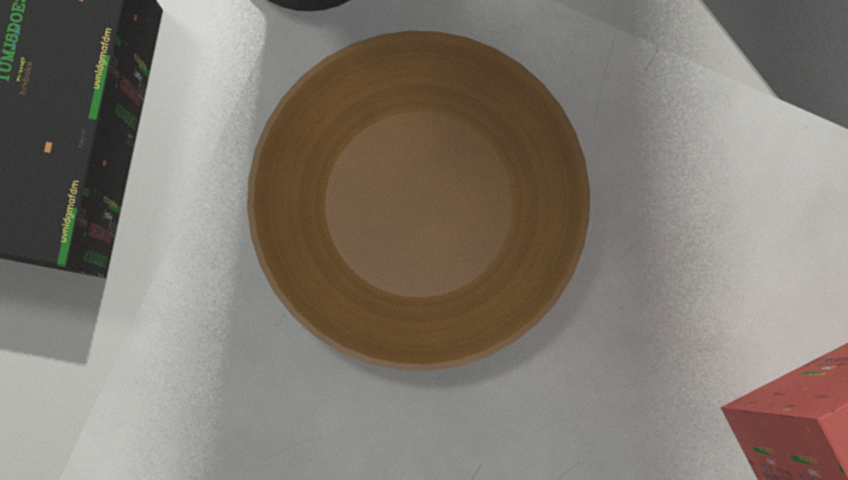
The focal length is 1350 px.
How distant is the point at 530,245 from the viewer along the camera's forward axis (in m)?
0.629

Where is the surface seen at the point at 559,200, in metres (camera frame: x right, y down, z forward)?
(0.063, -0.018, 0.625)

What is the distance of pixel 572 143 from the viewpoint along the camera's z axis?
0.620 metres

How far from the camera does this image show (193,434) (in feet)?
2.068

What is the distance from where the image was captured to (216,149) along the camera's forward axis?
644 millimetres

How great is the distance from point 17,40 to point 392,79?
0.170m

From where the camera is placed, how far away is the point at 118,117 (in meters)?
0.603

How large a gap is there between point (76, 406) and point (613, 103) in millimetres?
292

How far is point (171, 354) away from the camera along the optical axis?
634 millimetres

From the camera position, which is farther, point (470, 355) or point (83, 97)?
point (470, 355)

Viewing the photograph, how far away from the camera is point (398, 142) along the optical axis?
2.100 feet

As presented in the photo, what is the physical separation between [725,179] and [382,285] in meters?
0.171

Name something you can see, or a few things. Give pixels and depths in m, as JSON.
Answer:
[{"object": "plate", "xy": [418, 200], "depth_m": 0.637}]

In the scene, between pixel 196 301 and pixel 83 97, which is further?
pixel 196 301

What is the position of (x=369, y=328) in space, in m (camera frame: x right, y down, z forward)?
(-0.025, 0.041, 0.620)

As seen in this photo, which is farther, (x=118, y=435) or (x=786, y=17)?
(x=786, y=17)

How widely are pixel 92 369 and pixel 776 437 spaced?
0.312 m

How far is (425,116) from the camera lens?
0.641m
